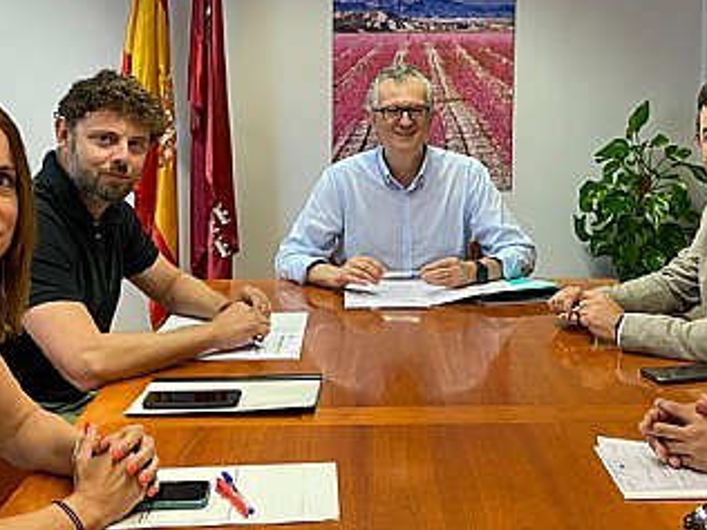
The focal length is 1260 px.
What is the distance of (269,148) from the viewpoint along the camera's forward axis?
5.22 metres

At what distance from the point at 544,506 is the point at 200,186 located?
360 cm

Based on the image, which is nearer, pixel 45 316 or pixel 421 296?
pixel 45 316

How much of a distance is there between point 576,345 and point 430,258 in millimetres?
1293

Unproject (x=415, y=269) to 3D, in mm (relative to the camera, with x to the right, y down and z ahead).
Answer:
(188, 14, 3825)

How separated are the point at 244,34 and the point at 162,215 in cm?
81

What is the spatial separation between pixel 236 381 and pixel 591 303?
32.7 inches

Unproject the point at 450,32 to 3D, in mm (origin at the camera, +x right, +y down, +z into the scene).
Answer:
(401, -957, 5171)

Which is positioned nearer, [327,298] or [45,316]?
[45,316]

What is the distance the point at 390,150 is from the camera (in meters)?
3.83

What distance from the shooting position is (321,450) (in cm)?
186

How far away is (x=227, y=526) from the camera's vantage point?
155cm

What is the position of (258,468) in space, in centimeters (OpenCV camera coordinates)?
(-13, 28, 177)

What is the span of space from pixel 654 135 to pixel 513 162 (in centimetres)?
61

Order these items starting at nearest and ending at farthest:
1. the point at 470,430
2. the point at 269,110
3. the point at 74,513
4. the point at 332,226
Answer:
the point at 74,513 → the point at 470,430 → the point at 332,226 → the point at 269,110

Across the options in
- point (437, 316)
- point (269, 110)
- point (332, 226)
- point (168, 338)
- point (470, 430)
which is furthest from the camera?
point (269, 110)

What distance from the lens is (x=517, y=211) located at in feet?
17.4

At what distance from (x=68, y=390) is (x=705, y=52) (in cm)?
340

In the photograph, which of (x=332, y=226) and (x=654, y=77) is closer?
(x=332, y=226)

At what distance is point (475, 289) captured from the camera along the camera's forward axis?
3.18 meters

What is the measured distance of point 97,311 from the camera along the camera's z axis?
284 centimetres

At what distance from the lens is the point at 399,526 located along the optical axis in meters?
1.54

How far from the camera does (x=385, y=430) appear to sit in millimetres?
1959
